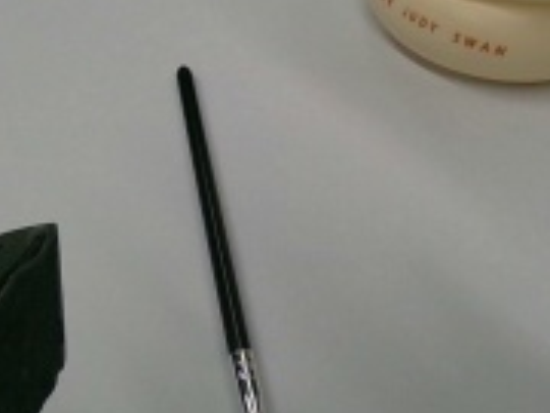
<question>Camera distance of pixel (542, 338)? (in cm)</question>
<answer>17.3 centimetres.</answer>
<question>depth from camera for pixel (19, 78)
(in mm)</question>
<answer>241 millimetres.</answer>
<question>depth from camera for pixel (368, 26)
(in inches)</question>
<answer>10.1 inches.</answer>
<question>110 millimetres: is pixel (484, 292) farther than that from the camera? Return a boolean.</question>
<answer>True</answer>
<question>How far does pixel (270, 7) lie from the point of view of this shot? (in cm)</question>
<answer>26.6 centimetres.</answer>
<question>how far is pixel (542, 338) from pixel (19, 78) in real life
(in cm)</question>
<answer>19.4 centimetres.</answer>
